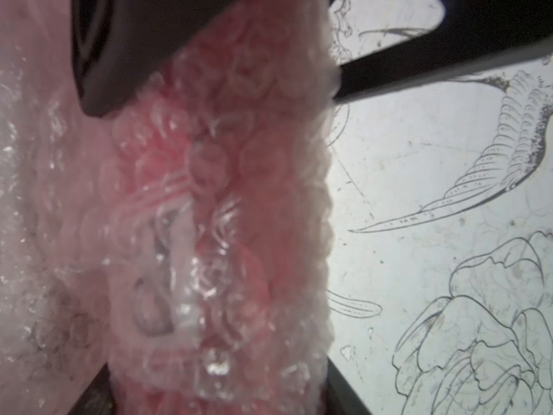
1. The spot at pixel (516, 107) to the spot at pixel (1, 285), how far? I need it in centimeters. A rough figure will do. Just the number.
24
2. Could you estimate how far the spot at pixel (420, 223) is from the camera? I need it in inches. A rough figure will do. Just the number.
6
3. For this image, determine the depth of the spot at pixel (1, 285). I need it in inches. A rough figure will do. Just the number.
3
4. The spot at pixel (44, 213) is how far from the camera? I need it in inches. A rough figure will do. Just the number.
3
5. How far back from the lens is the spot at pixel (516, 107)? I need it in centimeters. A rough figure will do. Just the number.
17
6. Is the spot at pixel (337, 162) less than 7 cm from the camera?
no
